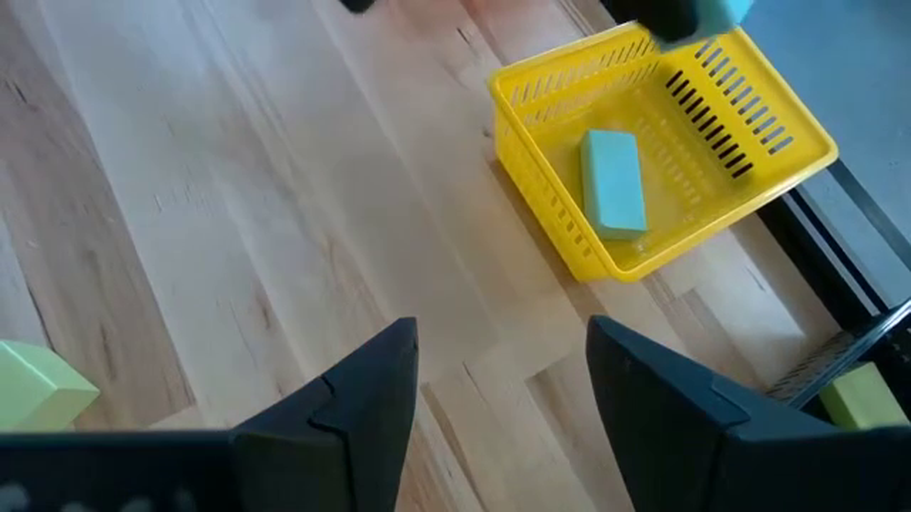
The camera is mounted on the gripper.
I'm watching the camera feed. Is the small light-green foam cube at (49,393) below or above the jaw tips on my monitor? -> In the 2D image, the small light-green foam cube at (49,393) is below the jaw tips.
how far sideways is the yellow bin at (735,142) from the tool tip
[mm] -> That's 151 mm to the right.
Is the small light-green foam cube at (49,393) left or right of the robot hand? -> Left!
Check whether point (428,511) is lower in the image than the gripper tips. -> Yes.
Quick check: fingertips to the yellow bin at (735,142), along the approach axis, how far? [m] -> The yellow bin at (735,142): 0.186 m.
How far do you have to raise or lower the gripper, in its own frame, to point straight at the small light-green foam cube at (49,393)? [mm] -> It's 49 mm down in the gripper's frame.
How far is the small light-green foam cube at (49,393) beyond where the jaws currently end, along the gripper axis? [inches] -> Something like 1.7 in.
